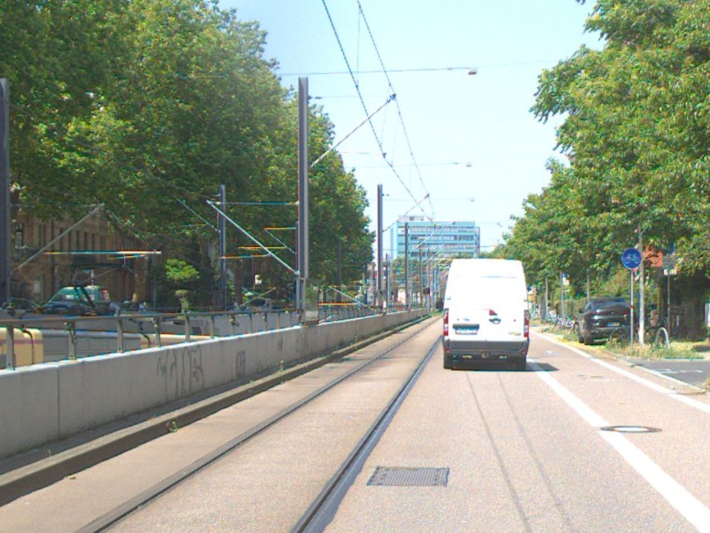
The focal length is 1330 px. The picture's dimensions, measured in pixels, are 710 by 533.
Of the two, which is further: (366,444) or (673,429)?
(673,429)

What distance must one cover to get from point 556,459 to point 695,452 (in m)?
1.75

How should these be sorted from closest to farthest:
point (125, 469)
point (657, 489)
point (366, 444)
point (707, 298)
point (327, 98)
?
point (657, 489) < point (125, 469) < point (366, 444) < point (327, 98) < point (707, 298)

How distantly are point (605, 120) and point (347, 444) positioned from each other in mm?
26966

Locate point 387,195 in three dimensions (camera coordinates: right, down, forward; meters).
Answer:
(1.65, -3.45, 67.69)

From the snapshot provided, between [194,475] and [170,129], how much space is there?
69521 millimetres

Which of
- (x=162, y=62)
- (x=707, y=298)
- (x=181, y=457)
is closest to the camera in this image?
(x=181, y=457)

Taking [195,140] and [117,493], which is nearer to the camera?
[117,493]

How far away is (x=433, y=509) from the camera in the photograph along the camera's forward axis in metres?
9.86

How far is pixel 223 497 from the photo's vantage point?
10.7 metres

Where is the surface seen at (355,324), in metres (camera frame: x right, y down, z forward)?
(0.05, 2.09, 50.26)

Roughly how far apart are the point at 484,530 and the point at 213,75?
235 ft

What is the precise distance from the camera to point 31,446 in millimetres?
12767

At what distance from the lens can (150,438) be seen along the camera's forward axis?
49.4ft

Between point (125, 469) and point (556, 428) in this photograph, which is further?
point (556, 428)

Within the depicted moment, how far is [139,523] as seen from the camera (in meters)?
9.53

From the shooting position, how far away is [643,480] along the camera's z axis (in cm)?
1150

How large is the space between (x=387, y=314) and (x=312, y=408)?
50377mm

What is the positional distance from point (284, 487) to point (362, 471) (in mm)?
1352

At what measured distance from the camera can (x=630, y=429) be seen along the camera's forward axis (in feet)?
53.2

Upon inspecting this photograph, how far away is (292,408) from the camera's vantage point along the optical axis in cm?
1967

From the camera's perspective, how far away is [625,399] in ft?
69.9

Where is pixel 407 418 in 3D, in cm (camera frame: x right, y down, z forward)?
(70, 193, 1769)
